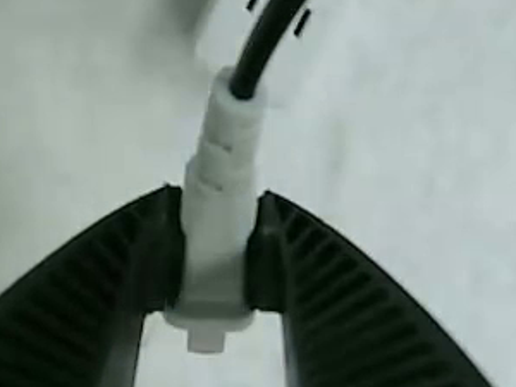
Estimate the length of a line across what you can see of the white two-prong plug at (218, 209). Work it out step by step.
Physical size ≈ 1.2 cm
Edges: (181, 204), (256, 215)
Apparent size = √((256 − 181)² + (215 − 204)²) = 76 px
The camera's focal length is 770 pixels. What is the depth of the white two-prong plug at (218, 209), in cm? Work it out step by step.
Depth = focal length × physical size ÷ apparent size = 770 × 1.2 ÷ 76 = 12.2 cm
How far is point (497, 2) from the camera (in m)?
0.19
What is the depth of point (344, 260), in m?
0.11
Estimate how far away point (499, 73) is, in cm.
19.6
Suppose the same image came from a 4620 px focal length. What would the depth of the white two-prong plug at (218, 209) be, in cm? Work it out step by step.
Depth = focal length × physical size ÷ apparent size = 4620 × 1.2 ÷ 76 = 72.9 cm
